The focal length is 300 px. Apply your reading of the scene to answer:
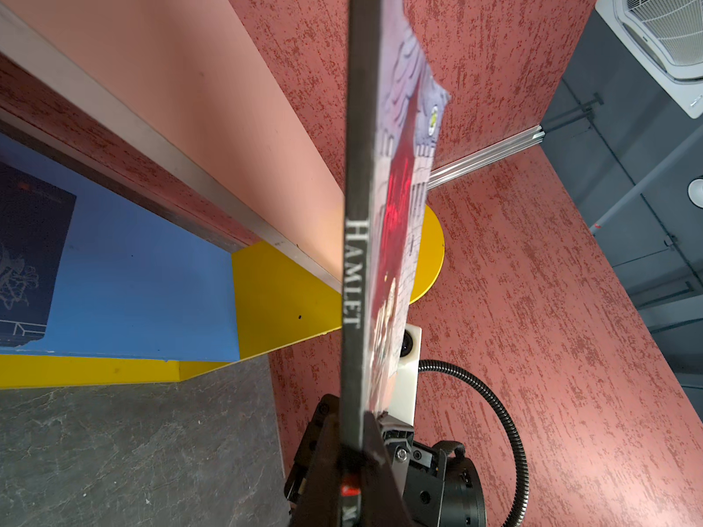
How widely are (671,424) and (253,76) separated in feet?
3.200

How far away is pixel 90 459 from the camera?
394 mm

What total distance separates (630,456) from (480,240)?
0.545 meters

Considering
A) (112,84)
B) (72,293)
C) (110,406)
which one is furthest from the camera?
(110,406)

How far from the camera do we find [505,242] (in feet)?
2.719

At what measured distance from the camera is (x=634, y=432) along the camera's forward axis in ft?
2.144

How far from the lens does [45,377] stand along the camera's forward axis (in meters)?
0.370

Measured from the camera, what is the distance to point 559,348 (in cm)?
73.0

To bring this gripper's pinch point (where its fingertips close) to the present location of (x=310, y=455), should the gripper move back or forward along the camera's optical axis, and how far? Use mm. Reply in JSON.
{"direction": "forward", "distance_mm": 115}

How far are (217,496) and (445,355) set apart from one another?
0.589 m

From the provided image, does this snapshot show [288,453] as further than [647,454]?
Yes

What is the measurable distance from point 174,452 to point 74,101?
589 mm

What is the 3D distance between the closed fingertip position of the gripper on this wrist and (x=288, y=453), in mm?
906

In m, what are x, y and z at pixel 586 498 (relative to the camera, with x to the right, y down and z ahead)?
(0.509, 0.476, 0.650)

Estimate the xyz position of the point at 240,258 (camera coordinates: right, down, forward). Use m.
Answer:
(-0.221, -0.009, 0.588)

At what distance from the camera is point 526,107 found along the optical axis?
749 mm

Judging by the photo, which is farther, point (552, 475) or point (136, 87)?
point (552, 475)

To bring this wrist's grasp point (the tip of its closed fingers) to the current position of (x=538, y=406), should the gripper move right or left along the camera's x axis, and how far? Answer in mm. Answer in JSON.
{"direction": "right", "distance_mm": 447}

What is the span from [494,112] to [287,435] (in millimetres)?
991

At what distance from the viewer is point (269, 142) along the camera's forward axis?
233 millimetres

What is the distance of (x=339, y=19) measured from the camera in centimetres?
44.9

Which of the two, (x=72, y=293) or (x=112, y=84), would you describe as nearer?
(x=112, y=84)

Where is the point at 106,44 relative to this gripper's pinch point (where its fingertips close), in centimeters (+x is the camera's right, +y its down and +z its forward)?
(-8.1, -11.9, 0.4)

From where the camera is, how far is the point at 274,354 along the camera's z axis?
3.118 feet

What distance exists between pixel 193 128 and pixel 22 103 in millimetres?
549

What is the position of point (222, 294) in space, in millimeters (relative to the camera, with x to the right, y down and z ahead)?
(-234, 52, 538)

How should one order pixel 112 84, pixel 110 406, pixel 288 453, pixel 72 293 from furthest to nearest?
pixel 288 453
pixel 110 406
pixel 72 293
pixel 112 84
